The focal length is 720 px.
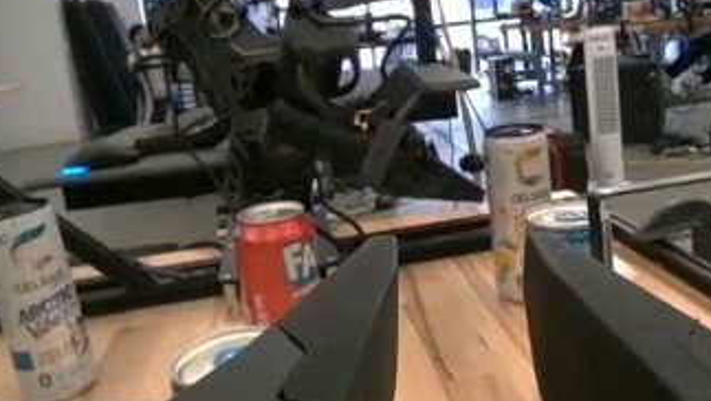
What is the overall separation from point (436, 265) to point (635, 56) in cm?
445.8

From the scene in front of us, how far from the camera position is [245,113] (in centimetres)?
69.9

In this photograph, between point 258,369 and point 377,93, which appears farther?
point 377,93

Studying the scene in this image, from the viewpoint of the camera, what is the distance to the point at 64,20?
5.38 metres

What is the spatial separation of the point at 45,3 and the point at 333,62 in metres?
5.48

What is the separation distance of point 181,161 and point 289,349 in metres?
1.19

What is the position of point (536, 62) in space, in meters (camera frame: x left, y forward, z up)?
(-1.370, 5.279, 1.043)

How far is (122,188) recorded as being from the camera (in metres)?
1.20

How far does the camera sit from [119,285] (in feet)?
2.56

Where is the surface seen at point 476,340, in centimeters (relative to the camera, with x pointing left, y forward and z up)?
(-10.1, 59.8, -11.4)

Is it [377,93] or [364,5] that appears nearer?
[377,93]

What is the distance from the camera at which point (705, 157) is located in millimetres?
4205

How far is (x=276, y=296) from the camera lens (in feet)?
1.90

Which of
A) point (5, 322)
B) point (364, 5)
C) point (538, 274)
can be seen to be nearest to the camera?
point (538, 274)

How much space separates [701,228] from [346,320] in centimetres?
73.6

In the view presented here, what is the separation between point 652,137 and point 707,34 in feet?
2.65

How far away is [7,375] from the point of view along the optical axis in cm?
65.5

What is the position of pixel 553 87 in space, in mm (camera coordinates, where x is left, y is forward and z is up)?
(-1523, 5354, 871)

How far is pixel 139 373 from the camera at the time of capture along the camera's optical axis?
0.62m

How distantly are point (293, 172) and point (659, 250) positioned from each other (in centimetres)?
37.1

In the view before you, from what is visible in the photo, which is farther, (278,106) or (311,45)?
(278,106)

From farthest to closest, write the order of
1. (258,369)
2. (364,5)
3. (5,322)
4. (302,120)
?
1. (364,5)
2. (302,120)
3. (5,322)
4. (258,369)

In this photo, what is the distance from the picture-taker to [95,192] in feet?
3.93
